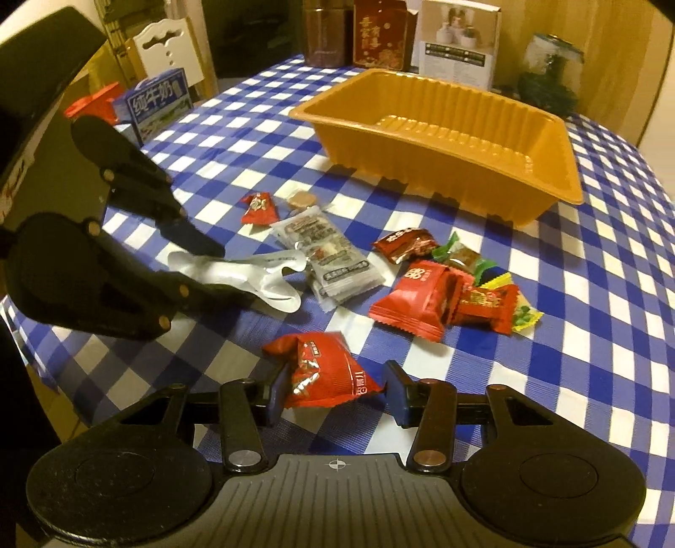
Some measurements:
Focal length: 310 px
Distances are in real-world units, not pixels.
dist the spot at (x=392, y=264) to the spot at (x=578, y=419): 179 millimeters
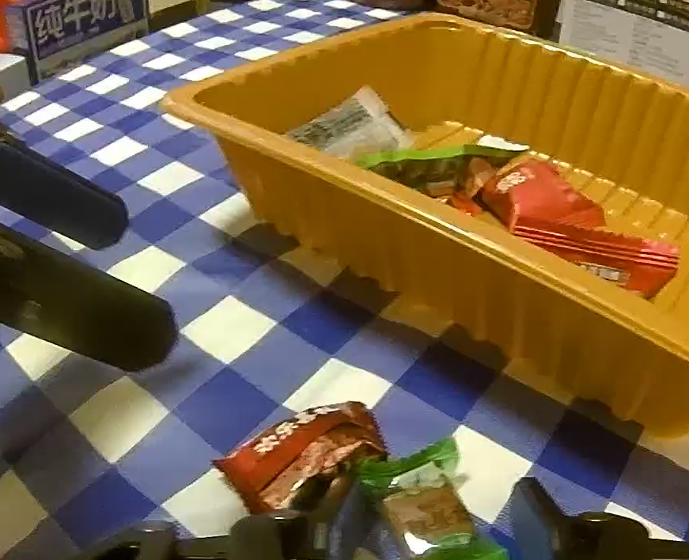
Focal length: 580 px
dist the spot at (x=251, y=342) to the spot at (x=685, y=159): 243 millimeters
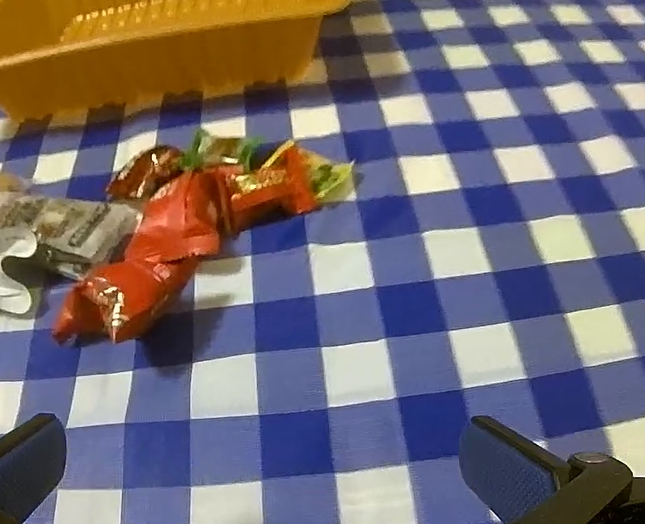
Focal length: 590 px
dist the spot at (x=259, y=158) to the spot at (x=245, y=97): 71 millimeters
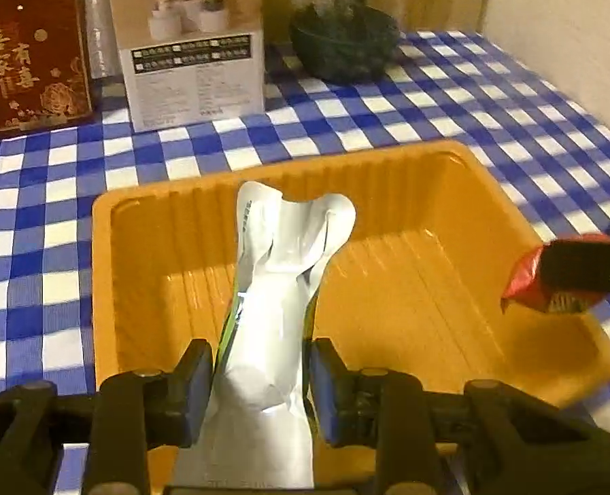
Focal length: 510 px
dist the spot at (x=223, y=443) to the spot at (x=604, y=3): 640 millimeters
